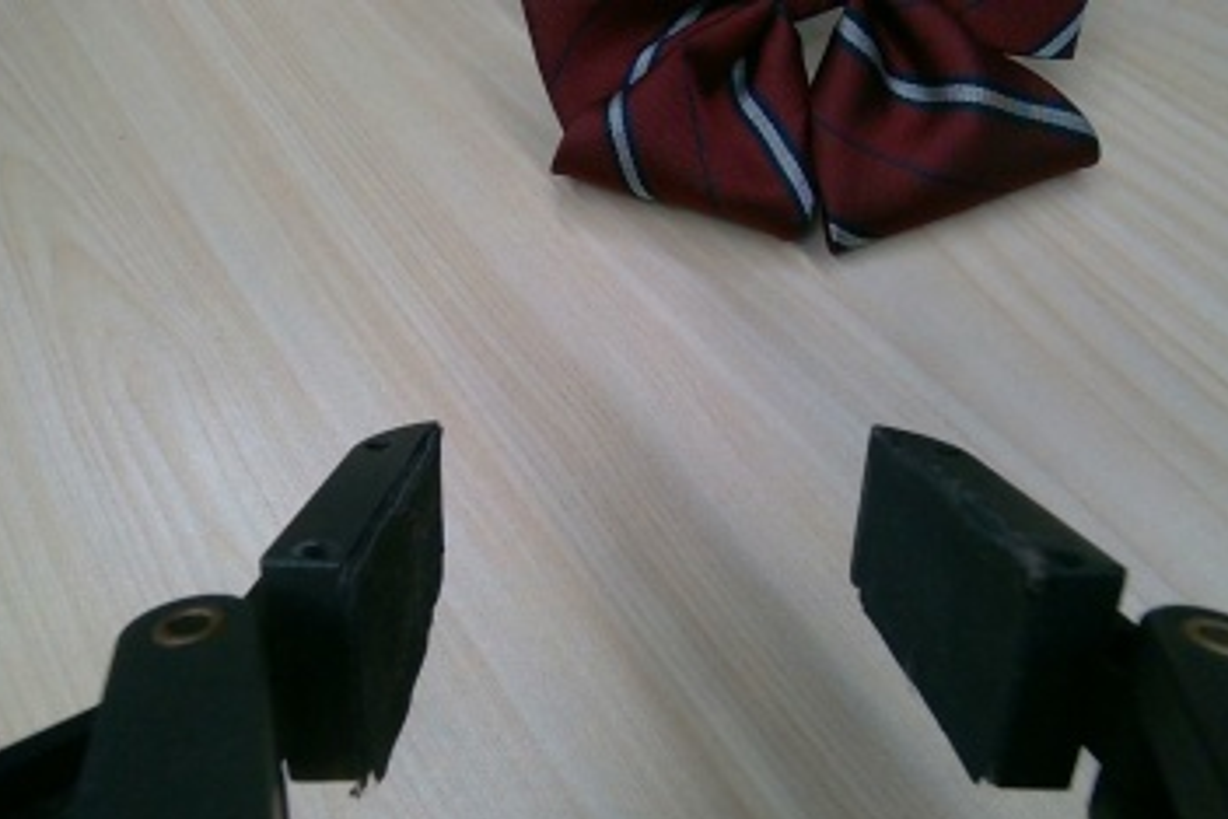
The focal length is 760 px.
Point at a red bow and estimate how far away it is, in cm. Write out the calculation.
Pixel: (925, 127)
Endpoints: (565, 126), (1089, 126)
Size in the image = 1089 - 565 = 524 px
Physical size ≈ 12.1 cm
Depth = focal length · physical size / size in the image = 760 · 12.1 / 524 = 17.5 cm
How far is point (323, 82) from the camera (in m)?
0.226
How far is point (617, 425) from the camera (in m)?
0.182
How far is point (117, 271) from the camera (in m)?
0.216
